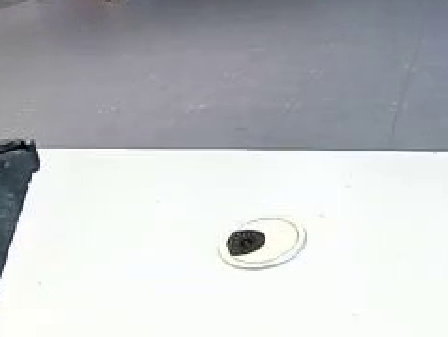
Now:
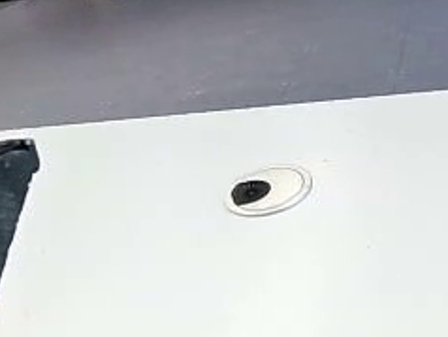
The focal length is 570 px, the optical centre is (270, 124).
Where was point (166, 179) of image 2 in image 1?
[164, 218]
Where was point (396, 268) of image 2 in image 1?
out of view
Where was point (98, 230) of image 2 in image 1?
[94, 266]
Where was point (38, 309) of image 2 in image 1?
out of view
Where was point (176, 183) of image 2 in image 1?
[173, 223]
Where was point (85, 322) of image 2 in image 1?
out of view
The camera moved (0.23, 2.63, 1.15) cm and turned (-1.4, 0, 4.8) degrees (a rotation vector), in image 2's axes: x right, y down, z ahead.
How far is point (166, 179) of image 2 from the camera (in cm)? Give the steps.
In image 1: (164, 218)
Lens distortion: small
Without the rotation = (164, 218) rotated by (1.4, 0, -4.8) degrees = (172, 212)
Disparity in y = 212 - 179 = 33 px
Pixels from centre = 212 - 124 = 88 px
Depth = (focal length * move down - pixels from centre * move ahead) / disparity = (570 * 2.63 - 88 * 1.15) / 33 = (1499.1 - 101.2) / 33 = 1397.9 / 33 = 42.4 cm
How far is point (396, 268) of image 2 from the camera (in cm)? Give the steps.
In image 1: out of view, so can't triangulate
Depth by eye ≈ 28.4 cm
